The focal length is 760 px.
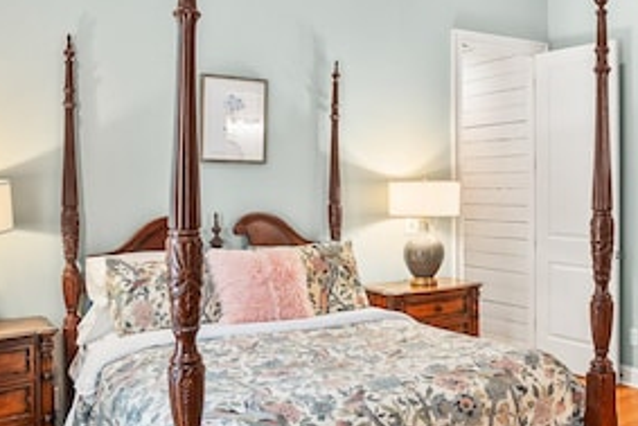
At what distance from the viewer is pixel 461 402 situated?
242 centimetres

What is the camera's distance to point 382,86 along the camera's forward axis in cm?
495

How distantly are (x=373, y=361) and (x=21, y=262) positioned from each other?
6.60 ft

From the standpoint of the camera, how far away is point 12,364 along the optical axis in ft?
11.4

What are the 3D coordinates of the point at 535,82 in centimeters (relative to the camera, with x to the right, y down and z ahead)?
(158, -95, 541)

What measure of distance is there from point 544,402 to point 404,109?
2.80 meters

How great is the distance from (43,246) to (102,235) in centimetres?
28

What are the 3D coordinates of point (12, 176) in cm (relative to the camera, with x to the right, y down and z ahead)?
(-145, -17, 392)

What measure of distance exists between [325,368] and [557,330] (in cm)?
305

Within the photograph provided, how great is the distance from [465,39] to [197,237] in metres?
3.68

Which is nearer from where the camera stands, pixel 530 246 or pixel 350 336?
pixel 350 336

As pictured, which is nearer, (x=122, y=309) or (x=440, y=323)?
(x=122, y=309)

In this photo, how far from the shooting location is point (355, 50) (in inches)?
191

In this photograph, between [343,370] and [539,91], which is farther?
[539,91]

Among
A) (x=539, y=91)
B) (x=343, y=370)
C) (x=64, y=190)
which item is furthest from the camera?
(x=539, y=91)

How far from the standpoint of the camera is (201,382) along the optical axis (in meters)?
1.97

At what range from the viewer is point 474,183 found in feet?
20.0

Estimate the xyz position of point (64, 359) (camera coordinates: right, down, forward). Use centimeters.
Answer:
(-123, 72, 392)

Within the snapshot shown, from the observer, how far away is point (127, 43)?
416 cm

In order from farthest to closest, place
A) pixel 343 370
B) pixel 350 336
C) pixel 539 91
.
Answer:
pixel 539 91 → pixel 350 336 → pixel 343 370

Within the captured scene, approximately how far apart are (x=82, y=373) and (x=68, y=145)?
1153 mm

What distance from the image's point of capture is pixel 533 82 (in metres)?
5.44

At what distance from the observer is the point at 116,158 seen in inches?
163
